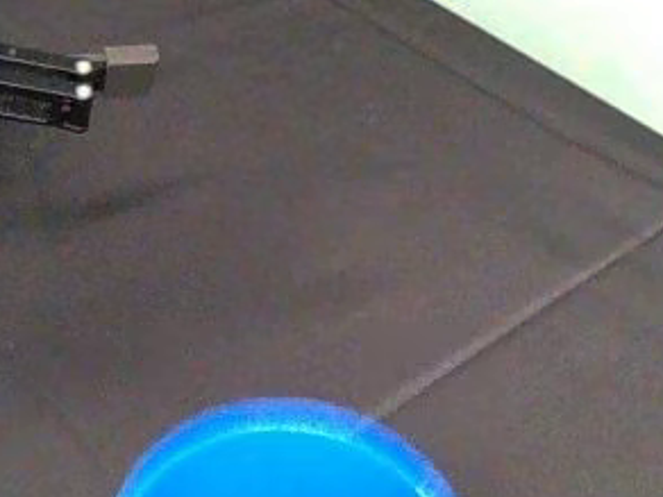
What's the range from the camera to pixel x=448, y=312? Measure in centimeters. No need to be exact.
I'd say 38 centimeters.
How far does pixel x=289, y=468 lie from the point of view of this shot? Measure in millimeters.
Close to 173 millimeters.
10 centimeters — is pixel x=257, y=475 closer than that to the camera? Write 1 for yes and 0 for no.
0
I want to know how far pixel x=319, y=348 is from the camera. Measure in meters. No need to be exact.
Roughly 0.35 meters from the viewpoint.
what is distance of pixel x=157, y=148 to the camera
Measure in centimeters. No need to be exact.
It's 44 centimeters away.
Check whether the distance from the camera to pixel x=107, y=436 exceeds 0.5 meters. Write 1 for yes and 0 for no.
0
